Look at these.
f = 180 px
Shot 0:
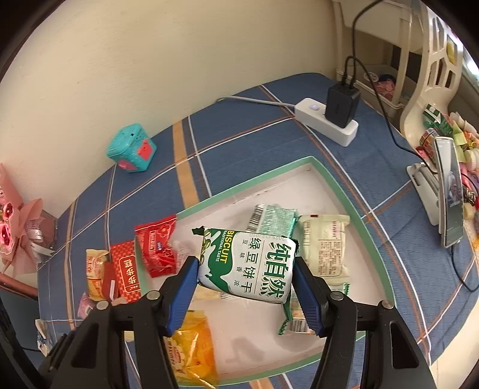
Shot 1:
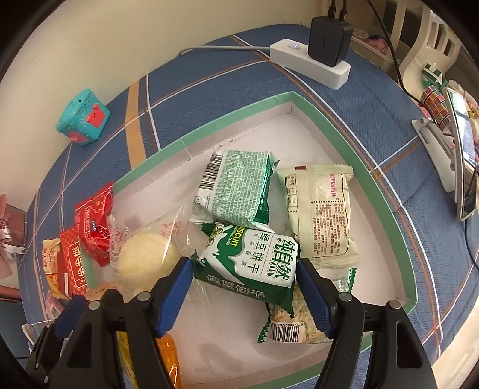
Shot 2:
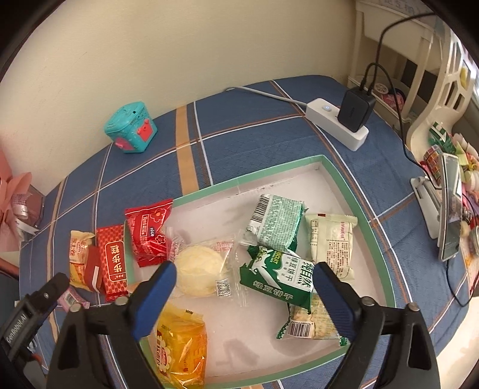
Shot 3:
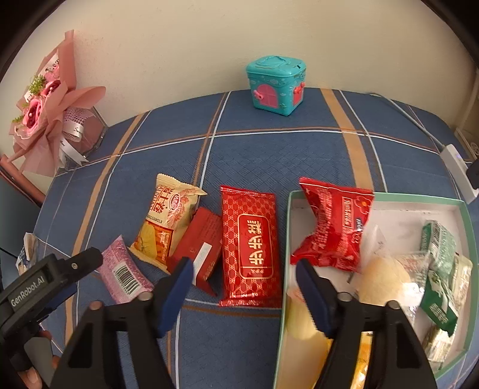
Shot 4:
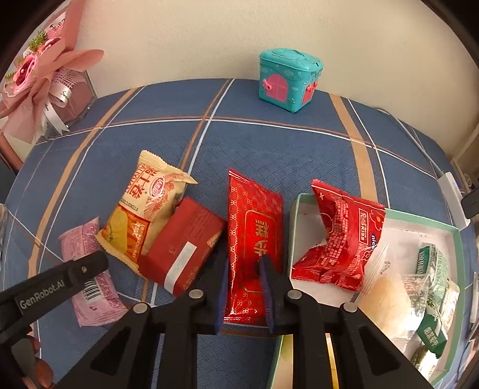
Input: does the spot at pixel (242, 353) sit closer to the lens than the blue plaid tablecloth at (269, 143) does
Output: Yep.
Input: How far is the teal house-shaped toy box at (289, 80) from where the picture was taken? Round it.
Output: 0.20 metres.
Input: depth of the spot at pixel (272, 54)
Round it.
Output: 0.18 metres.
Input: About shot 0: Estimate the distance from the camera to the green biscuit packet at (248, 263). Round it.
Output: 0.10 metres.
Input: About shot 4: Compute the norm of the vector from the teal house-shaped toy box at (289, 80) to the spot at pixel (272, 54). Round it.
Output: 0.04 metres.
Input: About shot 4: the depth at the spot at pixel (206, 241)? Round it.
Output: 0.13 metres.
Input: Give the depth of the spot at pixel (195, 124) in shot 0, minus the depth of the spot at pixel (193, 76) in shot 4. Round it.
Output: 0.08 metres.
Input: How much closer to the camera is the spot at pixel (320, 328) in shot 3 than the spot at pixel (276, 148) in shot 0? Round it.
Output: 0.22 metres.
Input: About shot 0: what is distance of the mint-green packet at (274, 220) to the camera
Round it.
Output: 0.21 metres.
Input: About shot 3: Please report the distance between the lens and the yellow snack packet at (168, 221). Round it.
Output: 0.18 metres.
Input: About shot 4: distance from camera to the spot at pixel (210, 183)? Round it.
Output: 0.18 metres.
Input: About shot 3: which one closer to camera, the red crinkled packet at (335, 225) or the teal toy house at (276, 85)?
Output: The red crinkled packet.
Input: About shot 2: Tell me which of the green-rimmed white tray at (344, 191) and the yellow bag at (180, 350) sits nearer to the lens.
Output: The yellow bag.
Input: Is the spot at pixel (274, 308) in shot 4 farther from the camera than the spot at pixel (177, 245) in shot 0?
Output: Nope.
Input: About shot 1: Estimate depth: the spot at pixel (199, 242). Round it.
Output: 0.16 metres.
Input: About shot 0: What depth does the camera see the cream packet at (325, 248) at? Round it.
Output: 0.19 metres.
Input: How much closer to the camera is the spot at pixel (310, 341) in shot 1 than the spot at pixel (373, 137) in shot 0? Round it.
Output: 0.15 metres.
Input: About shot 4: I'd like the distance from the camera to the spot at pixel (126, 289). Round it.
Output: 0.13 metres.
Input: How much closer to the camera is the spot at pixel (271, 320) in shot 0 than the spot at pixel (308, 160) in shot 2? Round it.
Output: 0.04 metres.
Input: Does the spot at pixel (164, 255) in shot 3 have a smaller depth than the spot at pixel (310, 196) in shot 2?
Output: Yep.
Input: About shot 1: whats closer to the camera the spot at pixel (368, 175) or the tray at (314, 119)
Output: The spot at pixel (368, 175).
